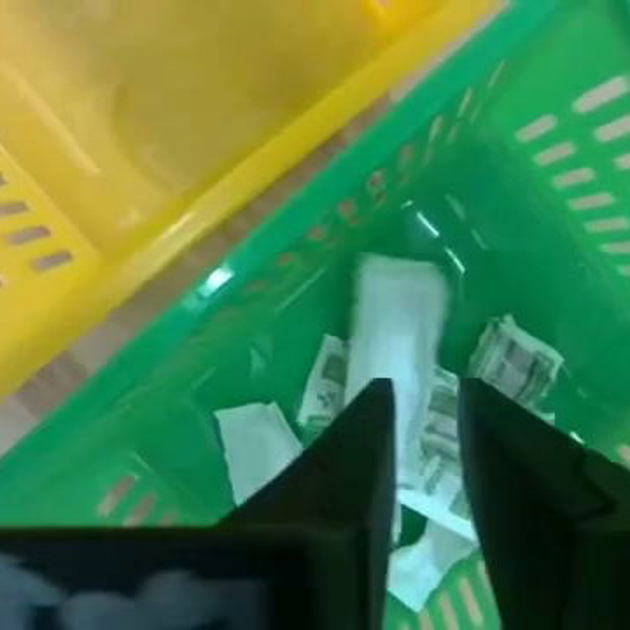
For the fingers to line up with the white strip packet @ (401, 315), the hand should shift 6 millimetres left.
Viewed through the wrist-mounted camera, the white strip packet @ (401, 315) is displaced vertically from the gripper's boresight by 6 millimetres up.
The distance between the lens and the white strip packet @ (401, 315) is 138 millimetres.
